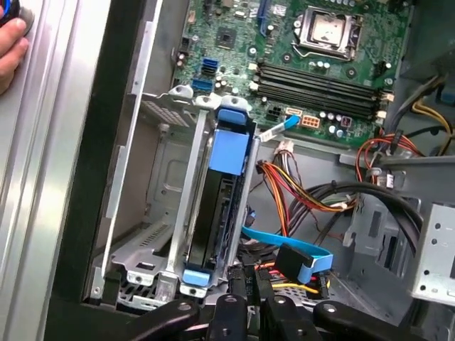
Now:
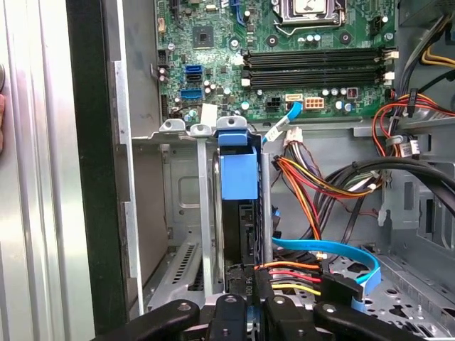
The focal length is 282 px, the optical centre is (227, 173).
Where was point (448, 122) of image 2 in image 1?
[423, 161]
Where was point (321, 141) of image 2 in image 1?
[309, 158]
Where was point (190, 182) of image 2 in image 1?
[179, 166]
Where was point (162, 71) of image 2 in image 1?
[181, 57]
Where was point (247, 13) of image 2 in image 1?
[270, 27]
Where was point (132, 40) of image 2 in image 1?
[163, 19]
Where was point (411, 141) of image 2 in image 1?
[388, 175]
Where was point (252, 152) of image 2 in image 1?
[245, 133]
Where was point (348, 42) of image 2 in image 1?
[352, 76]
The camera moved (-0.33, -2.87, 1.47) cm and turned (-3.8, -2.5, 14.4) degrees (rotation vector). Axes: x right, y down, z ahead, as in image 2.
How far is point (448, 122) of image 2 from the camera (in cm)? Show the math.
Same point in image 1: (423, 161)
Lens distortion: small
Without the rotation = (423, 161) rotated by (3.8, 2.5, -14.4) degrees = (432, 90)
Shift in y = 90 - 122 = -32 px
Pixels from centre = 90 - 173 = -83 px
Depth = (focal length × move down - pixels from centre × move ahead) / shift = (282 × (-2.87) - (-83) × 1.47) / (-32) = (-809.34 - (-122.01)) / (-32) = -687.33 / (-32) = 21.5 cm
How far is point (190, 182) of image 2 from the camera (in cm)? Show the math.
Same point in image 1: (179, 166)
Lens distortion: small
Without the rotation = (179, 166) rotated by (3.8, 2.5, -14.4) degrees = (189, 158)
Shift in y = 158 - 182 = -24 px
Pixels from centre = 158 - 173 = -15 px
Depth = (focal length × move down - pixels from centre × move ahead) / shift = (282 × (-2.87) - (-15) × 1.47) / (-24) = (-809.34 - (-22.05)) / (-24) = -787.29 / (-24) = 32.8 cm
